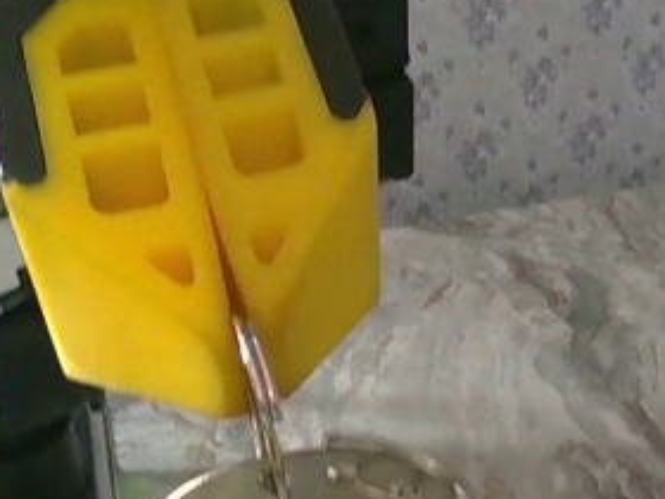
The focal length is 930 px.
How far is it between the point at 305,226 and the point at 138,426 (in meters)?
0.508

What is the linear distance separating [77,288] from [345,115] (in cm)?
4.2

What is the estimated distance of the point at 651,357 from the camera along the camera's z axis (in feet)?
2.122

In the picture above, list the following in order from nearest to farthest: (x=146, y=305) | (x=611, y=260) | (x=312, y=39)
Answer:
(x=146, y=305) < (x=312, y=39) < (x=611, y=260)

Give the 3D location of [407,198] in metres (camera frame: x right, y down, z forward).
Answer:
(0.070, -0.048, 0.879)

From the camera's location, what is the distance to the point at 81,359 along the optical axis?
0.128 m

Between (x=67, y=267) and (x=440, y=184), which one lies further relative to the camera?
(x=440, y=184)

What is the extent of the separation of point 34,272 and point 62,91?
0.025m

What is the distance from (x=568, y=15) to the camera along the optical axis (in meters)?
0.837

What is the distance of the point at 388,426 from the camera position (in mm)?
592

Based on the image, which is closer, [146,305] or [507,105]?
[146,305]

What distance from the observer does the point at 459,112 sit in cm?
85.0

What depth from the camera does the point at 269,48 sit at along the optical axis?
0.132m

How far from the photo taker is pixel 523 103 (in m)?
0.867

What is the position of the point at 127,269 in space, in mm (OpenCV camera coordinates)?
(-25, 2, 113)

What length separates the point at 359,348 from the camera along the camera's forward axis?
665 mm

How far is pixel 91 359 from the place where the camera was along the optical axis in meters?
0.126

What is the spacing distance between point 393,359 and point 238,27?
528 mm

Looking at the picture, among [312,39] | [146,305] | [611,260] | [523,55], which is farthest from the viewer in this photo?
[523,55]

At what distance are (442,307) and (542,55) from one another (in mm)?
284

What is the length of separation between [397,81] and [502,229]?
25.08 inches

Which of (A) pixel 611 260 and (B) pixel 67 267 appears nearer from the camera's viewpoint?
(B) pixel 67 267

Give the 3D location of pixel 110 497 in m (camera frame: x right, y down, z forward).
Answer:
(-0.129, 0.144, 0.536)
